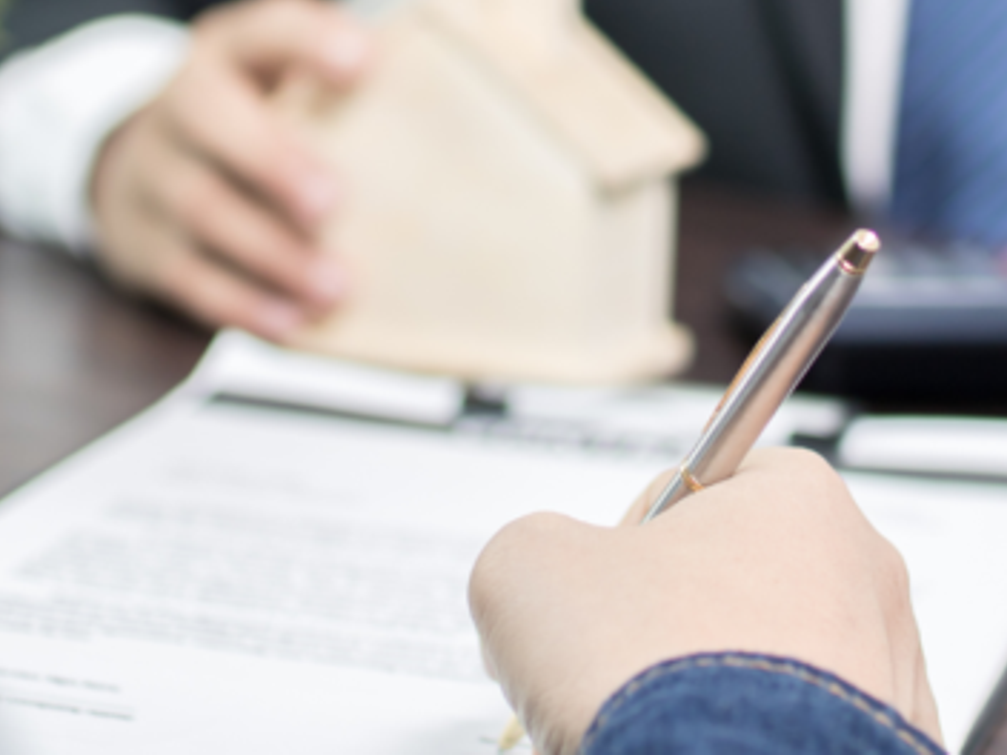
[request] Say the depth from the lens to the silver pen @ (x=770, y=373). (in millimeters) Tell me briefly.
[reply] 460mm.
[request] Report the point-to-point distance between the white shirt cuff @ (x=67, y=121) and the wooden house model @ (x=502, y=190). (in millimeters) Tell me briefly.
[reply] 216mm
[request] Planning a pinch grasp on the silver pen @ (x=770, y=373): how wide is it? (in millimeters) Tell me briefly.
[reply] The silver pen @ (x=770, y=373): about 11mm.
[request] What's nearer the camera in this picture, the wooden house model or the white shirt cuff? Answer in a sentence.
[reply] That's the wooden house model.
